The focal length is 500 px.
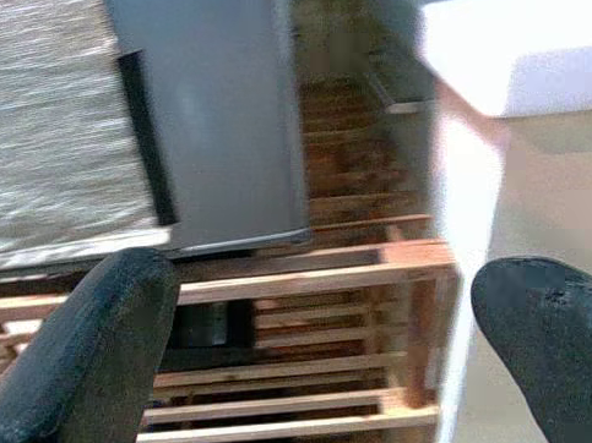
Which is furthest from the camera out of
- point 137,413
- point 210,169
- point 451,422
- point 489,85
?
point 451,422

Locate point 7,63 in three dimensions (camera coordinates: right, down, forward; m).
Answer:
(-0.161, -0.088, 0.277)

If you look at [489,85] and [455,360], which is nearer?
[489,85]

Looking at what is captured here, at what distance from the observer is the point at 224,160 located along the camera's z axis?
318 millimetres

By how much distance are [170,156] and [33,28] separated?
99 mm

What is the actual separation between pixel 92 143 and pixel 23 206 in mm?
69

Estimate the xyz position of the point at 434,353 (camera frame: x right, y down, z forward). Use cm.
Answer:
(11.4, 10.9, 40.6)

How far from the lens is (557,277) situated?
80 millimetres

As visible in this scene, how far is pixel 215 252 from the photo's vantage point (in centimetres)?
35.1

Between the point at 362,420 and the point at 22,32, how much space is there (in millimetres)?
415

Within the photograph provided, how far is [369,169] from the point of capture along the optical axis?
0.503m

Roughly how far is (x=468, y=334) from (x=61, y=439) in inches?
13.19

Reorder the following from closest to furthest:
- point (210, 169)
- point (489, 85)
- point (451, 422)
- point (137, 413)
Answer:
point (137, 413) → point (489, 85) → point (210, 169) → point (451, 422)

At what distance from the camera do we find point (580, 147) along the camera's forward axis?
0.259m

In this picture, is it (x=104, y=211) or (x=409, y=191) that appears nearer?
(x=104, y=211)

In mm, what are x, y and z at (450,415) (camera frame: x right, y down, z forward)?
(131, 165, 414)

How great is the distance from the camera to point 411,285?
0.370 metres

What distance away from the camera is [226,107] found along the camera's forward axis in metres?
0.301

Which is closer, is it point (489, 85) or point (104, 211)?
point (489, 85)

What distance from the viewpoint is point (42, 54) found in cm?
27.5

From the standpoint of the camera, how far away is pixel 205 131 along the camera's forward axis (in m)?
0.307

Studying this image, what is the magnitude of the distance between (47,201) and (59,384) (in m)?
0.297
